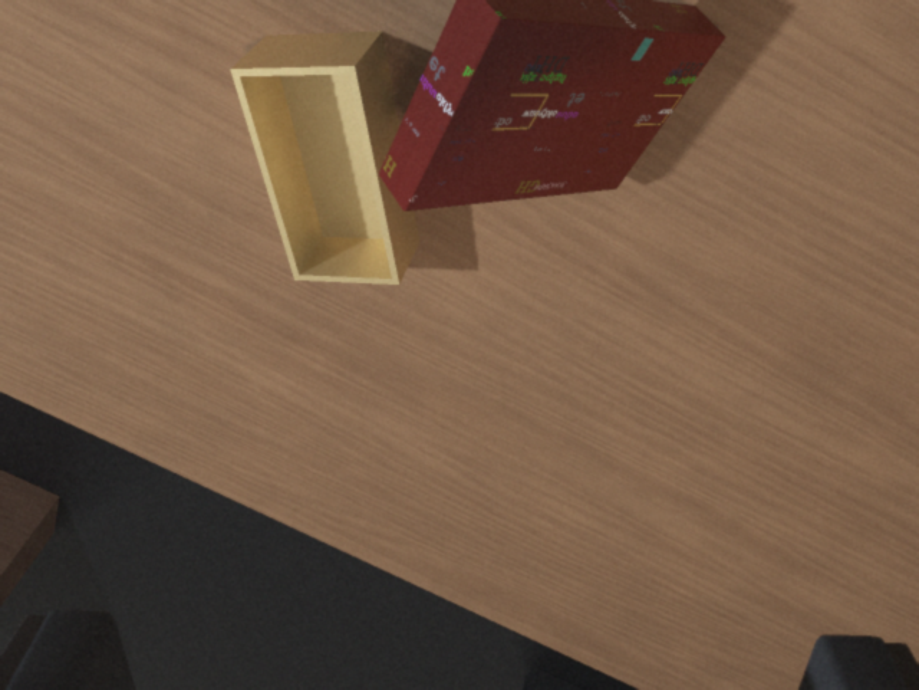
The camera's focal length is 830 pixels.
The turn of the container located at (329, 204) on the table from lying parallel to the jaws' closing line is 82 deg.
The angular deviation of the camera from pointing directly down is 44 deg.
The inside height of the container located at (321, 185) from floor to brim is 4 cm.
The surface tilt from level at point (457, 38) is 42 deg.
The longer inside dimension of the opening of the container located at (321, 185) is 13 cm.
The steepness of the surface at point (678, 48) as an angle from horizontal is 48 deg.
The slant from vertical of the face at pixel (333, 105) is 90 deg.
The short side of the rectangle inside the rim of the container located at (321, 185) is 6 cm.
